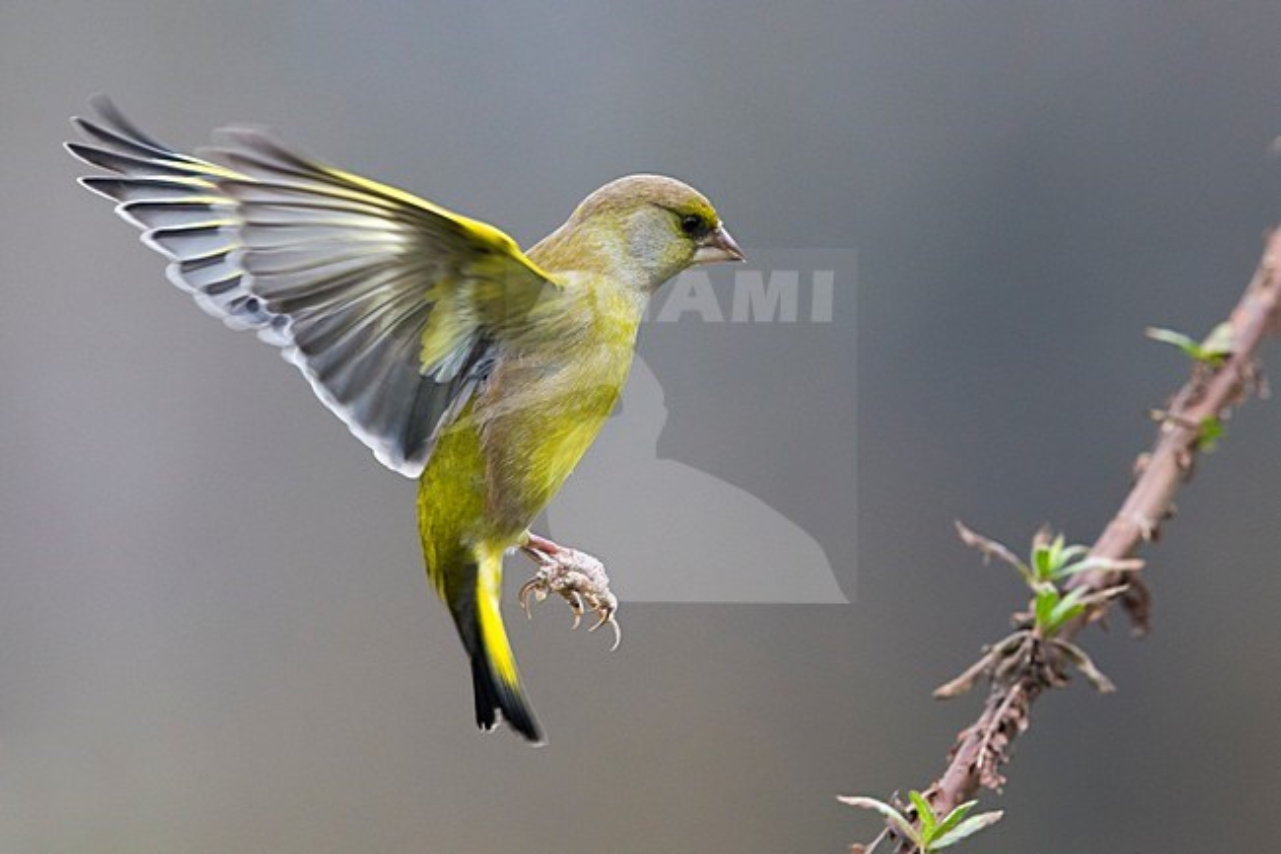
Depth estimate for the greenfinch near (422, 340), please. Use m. Depth: 0.459 meters.
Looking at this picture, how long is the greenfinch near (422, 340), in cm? close to 13.5 centimeters
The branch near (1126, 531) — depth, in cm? I'd estimate 51.7 centimeters.
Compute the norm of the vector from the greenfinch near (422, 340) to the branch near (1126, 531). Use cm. That's roughly 16.3 centimeters.
